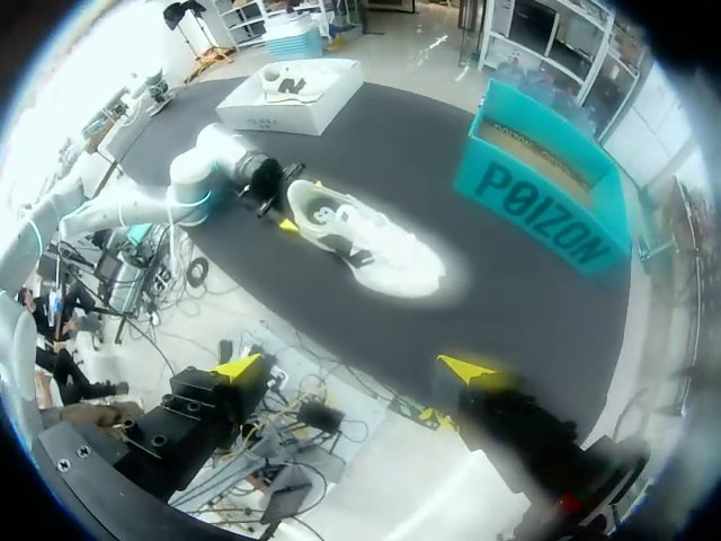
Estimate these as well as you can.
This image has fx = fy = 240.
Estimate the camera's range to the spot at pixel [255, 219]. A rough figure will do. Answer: 491 millimeters
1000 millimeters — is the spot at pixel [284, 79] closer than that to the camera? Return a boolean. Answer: True
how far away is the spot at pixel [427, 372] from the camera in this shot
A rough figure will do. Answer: 369 millimeters
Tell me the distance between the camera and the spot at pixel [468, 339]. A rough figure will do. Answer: 372 millimeters
